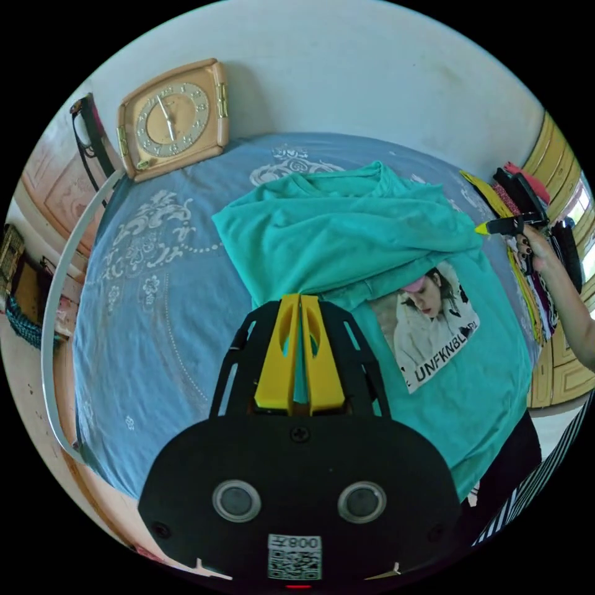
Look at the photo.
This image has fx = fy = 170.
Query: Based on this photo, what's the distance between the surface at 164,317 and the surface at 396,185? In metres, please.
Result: ~0.623 metres
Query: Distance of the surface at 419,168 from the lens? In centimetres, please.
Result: It's 48.8 centimetres away.
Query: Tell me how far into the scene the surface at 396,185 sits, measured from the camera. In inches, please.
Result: It's roughly 14.8 inches from the lens.
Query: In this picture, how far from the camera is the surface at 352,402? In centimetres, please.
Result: Close to 6.1 centimetres.
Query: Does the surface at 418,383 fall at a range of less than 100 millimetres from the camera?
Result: nope
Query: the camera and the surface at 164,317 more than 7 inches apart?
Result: yep
